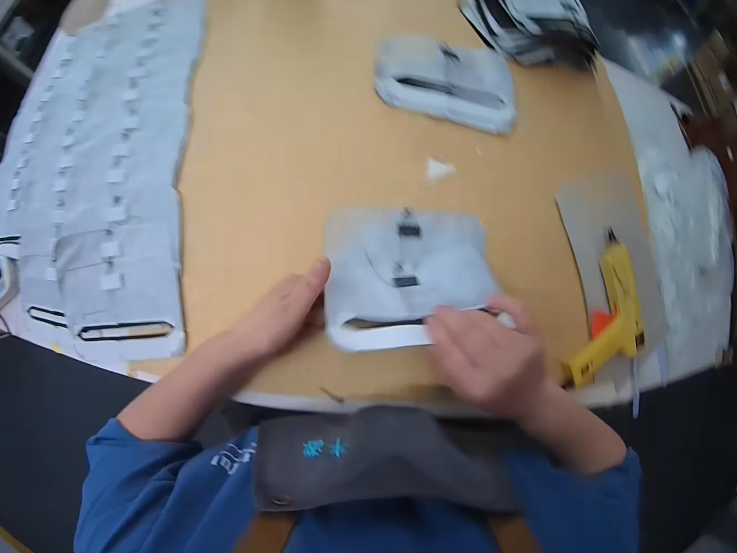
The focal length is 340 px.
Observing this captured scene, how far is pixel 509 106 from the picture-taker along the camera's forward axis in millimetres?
421

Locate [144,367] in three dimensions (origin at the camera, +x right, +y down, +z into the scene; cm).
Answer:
(-27.5, 12.1, 35.0)

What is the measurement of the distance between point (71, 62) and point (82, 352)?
1.820ft

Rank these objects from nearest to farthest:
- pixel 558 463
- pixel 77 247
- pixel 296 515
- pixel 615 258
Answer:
pixel 296 515, pixel 558 463, pixel 77 247, pixel 615 258

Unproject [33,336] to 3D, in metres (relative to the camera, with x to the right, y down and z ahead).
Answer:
(-0.518, 0.110, 0.335)

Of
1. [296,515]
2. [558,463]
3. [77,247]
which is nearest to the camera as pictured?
[296,515]

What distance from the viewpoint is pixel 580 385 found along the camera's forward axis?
38.8cm

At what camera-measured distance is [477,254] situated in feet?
1.278

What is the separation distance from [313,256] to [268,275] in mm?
55

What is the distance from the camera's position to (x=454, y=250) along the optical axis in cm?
39.0

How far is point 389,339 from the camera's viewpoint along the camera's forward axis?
0.959 ft

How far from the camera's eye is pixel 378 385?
377 millimetres

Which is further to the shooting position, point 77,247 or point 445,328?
point 77,247

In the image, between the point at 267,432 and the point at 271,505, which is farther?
the point at 267,432

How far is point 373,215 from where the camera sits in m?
0.395

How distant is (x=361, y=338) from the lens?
0.947 ft

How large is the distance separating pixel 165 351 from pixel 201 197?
0.647 feet

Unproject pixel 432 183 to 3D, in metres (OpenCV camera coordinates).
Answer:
(0.082, -0.113, 0.408)

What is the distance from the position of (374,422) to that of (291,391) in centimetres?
13.3

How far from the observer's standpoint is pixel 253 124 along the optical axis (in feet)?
1.291

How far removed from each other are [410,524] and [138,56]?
0.691m

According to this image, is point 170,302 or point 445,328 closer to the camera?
point 445,328

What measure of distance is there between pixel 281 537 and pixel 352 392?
213mm
